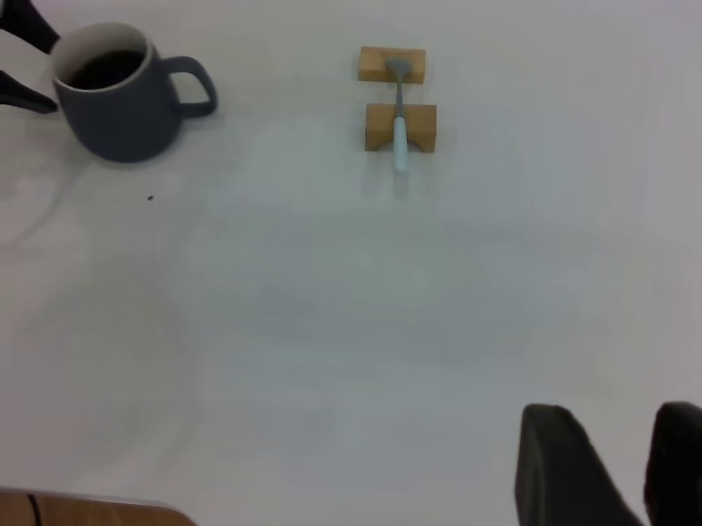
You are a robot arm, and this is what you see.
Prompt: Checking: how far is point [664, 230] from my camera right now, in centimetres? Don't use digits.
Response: Fifty-four centimetres

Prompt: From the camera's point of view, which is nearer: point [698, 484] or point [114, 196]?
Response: Point [698, 484]

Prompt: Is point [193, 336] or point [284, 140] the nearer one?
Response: Point [193, 336]

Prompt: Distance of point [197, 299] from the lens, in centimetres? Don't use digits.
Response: Fifty-one centimetres

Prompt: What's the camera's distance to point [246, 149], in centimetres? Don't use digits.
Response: Fifty-eight centimetres

